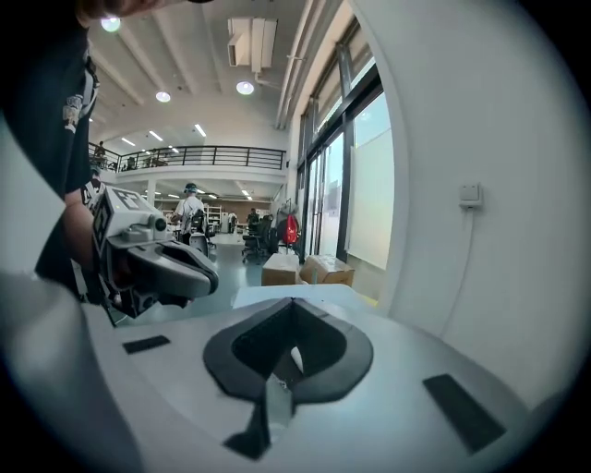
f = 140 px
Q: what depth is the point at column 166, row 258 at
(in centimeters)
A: 12
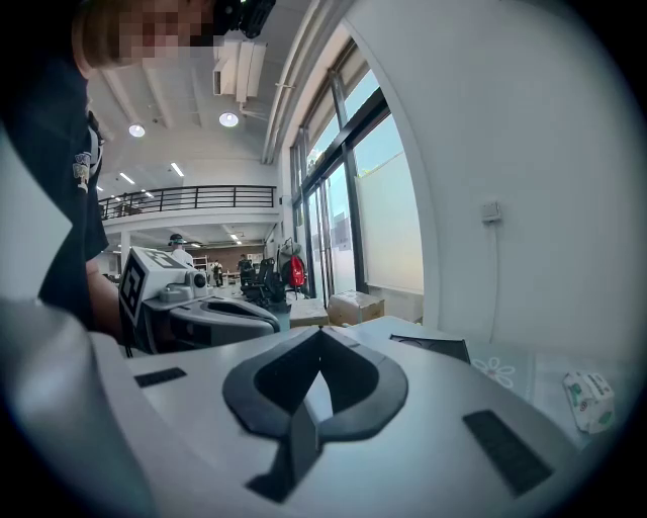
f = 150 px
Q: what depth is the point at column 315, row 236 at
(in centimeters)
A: 301
